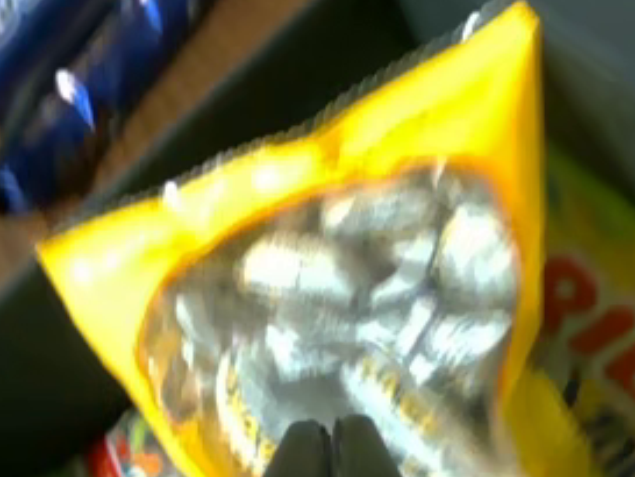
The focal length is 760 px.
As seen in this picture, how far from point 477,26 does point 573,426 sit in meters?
0.09

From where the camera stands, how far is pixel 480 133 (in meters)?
0.14

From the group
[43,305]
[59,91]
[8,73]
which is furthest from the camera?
[8,73]

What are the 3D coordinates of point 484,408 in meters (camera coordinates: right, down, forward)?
(0.029, 0.030, 0.134)

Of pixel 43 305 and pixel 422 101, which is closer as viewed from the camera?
pixel 422 101

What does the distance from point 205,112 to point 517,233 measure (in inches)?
2.92

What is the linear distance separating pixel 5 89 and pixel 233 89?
0.559 feet

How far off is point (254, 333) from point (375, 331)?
0.02 m

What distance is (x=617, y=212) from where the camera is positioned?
0.17 meters

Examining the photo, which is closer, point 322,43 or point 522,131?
point 522,131

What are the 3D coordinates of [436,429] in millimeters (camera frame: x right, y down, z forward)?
(21, 33, 133)

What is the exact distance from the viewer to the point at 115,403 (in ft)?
0.68

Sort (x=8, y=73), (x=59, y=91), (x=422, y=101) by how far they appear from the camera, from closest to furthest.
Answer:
(x=422, y=101) → (x=59, y=91) → (x=8, y=73)

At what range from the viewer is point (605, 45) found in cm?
13.2

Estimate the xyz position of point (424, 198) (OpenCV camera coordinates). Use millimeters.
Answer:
(20, -8, 141)

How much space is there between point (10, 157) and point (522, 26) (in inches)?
7.33

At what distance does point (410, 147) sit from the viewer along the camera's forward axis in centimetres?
14.0

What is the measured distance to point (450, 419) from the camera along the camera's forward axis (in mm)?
133

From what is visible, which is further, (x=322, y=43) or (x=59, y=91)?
(x=59, y=91)

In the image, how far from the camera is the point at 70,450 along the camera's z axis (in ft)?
0.69

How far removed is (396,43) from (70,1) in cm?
17.7

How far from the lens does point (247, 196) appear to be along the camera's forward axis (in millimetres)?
142

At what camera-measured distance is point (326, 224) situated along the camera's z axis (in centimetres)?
14.3
